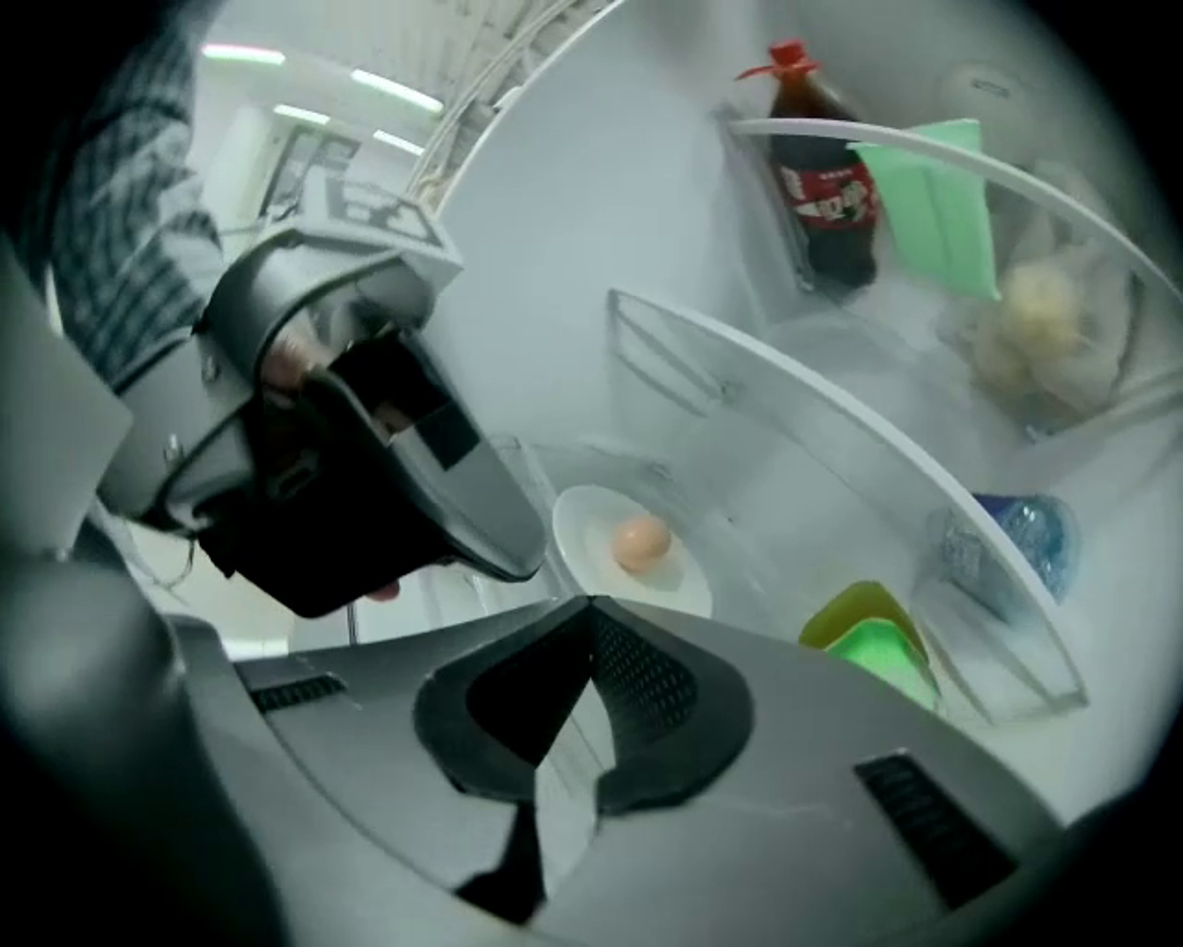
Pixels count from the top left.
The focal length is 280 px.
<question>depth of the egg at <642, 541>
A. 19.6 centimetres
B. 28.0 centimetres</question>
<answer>A</answer>
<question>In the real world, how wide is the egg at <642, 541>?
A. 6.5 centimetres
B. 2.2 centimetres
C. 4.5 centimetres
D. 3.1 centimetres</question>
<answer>C</answer>
